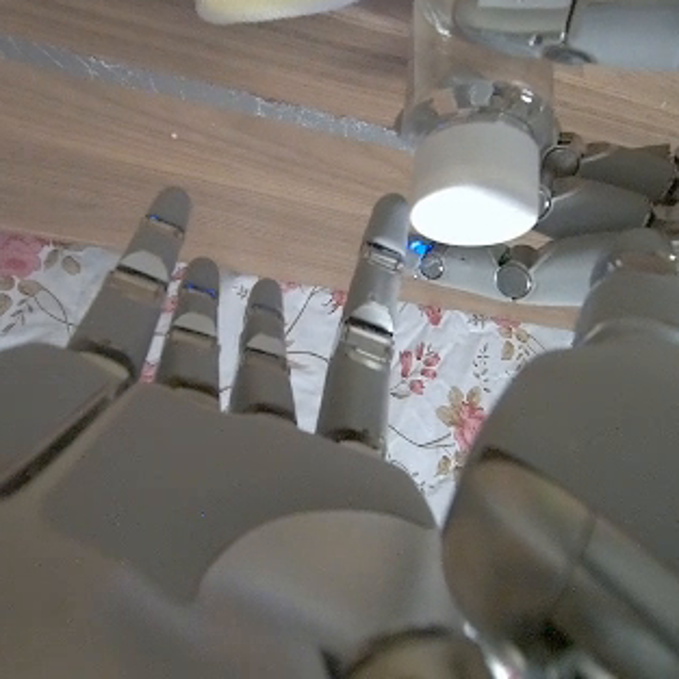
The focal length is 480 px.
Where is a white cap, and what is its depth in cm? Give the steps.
Pixel: (476, 168)
Opposite edges: (413, 183), (539, 183)
Size in pixels = 539 - 413 = 126 px
Physical size ~ 3.8 cm
Depth = focal length * physical size / size in pixels = 480 * 3.8 / 126 = 14.5 cm
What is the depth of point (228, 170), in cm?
36.9
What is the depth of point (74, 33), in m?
0.266
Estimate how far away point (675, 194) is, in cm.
16.6
